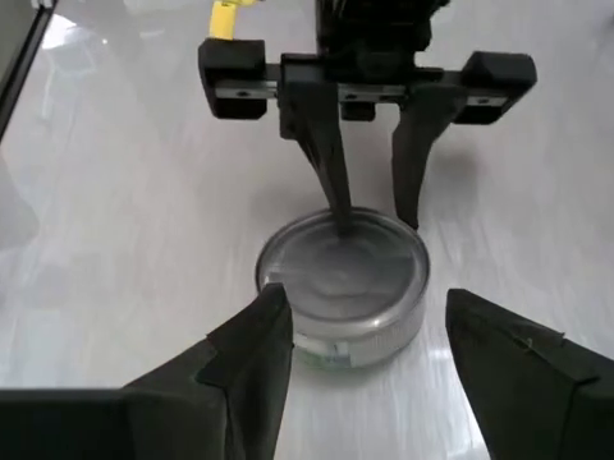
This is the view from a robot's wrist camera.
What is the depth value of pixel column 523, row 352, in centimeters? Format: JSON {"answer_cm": 7}
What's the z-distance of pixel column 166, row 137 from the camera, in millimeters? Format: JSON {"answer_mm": 329}
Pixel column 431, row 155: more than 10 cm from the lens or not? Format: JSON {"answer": true}
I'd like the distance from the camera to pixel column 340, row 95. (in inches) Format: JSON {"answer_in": 10}
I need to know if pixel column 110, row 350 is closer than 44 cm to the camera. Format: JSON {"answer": true}
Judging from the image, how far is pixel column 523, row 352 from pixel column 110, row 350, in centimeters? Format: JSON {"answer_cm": 23}
